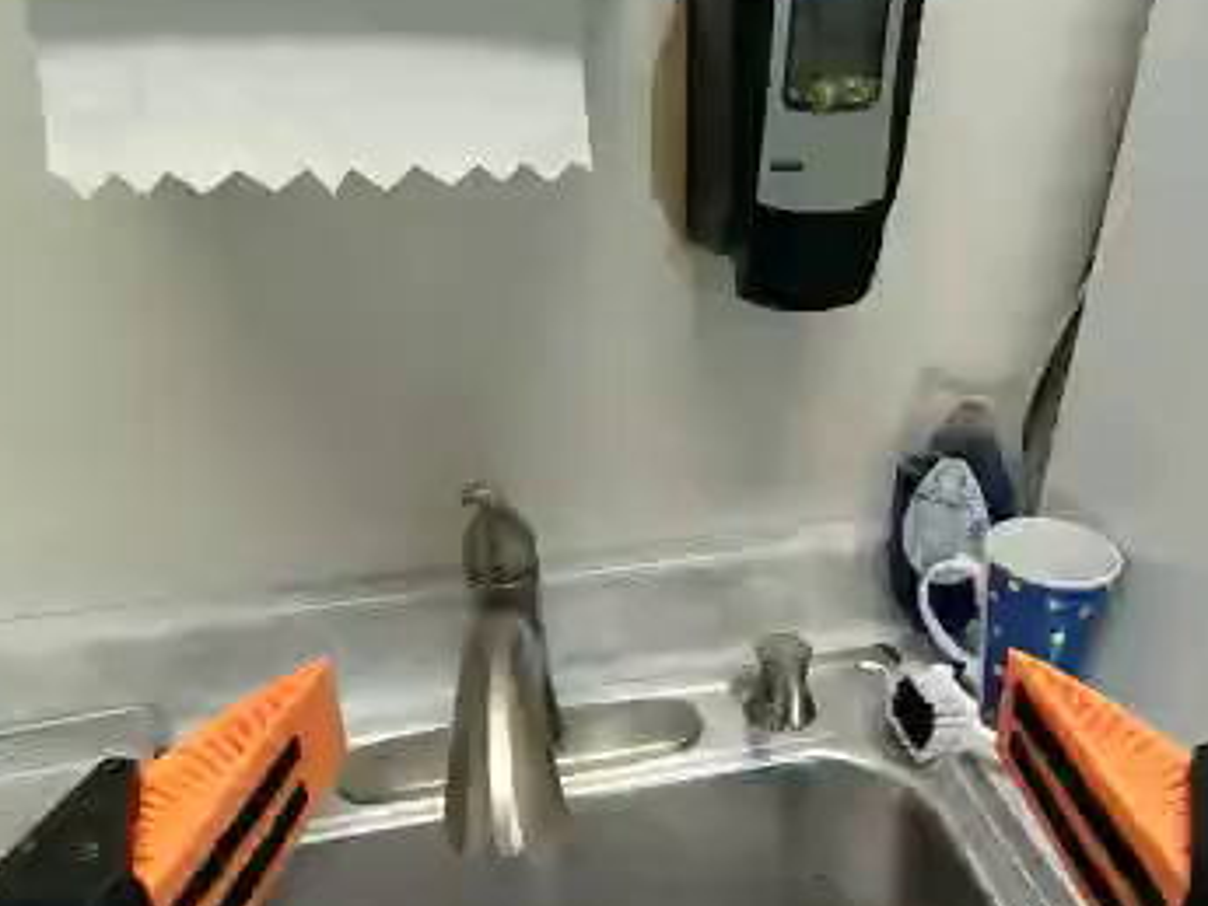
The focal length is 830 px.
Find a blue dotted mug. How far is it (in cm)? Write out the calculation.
Pixel: (1045, 571)
Edges: (946, 657), (1114, 550)
Span in pixels = √((1114 - 946)² + (657 - 550)²) = 199 px
Physical span ≈ 14.1 cm
Distance = focal length × physical span / span in pixels = 830 × 14.1 / 199 = 58.8 cm
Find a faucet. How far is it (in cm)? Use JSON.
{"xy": [502, 781], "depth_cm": 34.8}
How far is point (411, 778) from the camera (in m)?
0.58
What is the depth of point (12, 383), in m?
0.52
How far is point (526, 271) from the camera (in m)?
0.56
